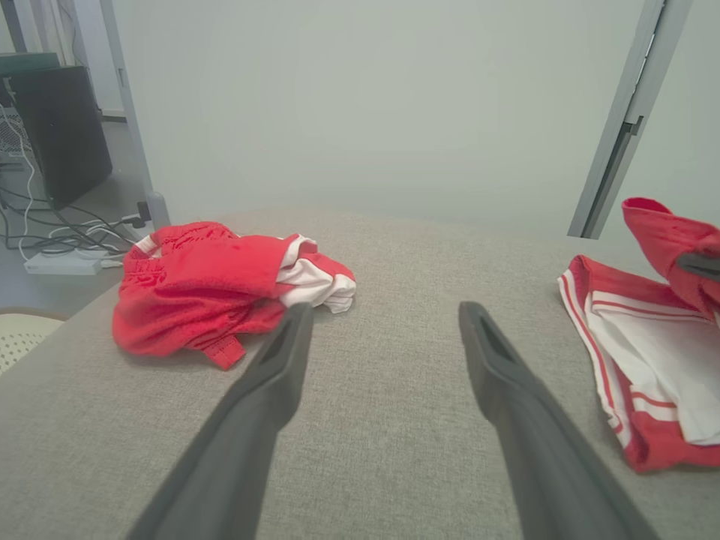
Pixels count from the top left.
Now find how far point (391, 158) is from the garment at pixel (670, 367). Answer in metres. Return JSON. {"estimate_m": 0.620}
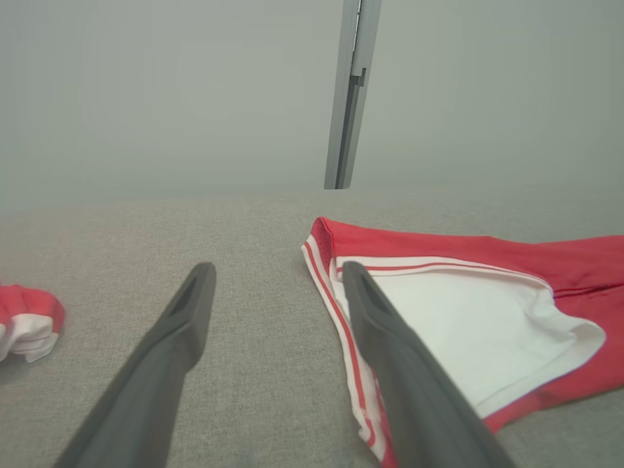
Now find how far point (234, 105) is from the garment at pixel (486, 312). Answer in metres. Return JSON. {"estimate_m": 0.568}
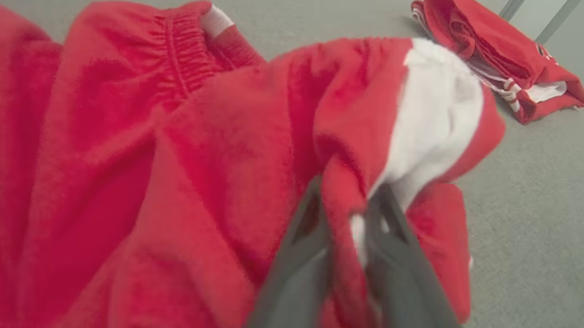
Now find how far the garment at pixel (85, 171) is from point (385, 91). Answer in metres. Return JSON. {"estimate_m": 0.100}
